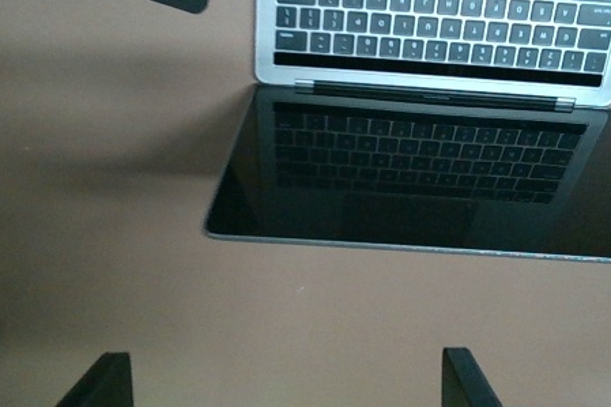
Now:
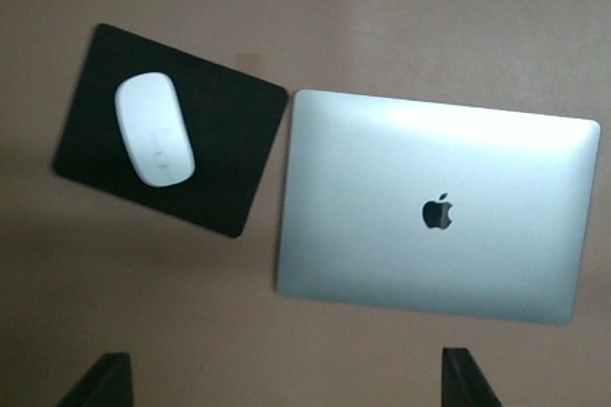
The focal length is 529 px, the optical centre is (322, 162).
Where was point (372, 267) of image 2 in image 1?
[373, 44]
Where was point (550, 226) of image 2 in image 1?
out of view
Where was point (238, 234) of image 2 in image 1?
[203, 9]
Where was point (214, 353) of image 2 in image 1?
[186, 160]
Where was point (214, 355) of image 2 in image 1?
[186, 163]
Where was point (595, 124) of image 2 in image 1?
out of view
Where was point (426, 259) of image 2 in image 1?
[441, 31]
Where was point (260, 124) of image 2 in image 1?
out of view
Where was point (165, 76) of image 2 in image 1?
out of view
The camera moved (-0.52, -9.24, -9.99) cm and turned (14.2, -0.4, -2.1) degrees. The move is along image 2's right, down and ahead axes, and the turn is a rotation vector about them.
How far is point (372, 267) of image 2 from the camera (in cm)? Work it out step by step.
Same point in image 1: (373, 44)
Lens distortion: small
Without the rotation = (373, 44) rotated by (-14.2, 0.4, 2.1) degrees = (377, 179)
Parallax in y = 179 - 267 = -88 px
Pixels from centre = 179 - 162 = 17 px
Depth = (focal length * move down - pixels from centre * move ahead) / parallax = (529 * (-9.24) - 17 * (-9.99)) / (-88) = (-4887.96 - (-169.83)) / (-88) = -4718.13 / (-88) = 53.6 cm
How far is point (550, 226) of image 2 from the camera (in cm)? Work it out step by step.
Same point in image 1: out of view, so can't triangulate
Depth by eye ≈ 52.6 cm
